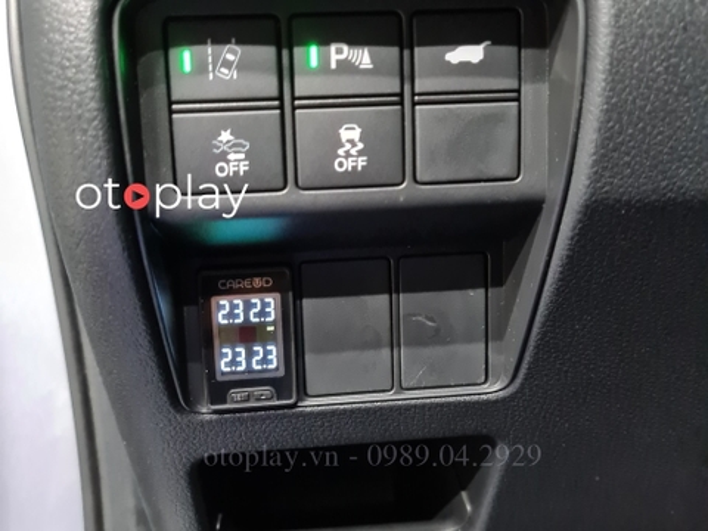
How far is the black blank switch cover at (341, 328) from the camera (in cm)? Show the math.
Edge pixels: (343, 261), (348, 393)
True size: about 3.7 cm
Size in pixels = sqrt((348 - 343)^2 + (393 - 261)^2) = 132 px
Focal length: about 530 px
Depth = focal length * true size / size in pixels = 530 * 3.7 / 132 = 14.9 cm
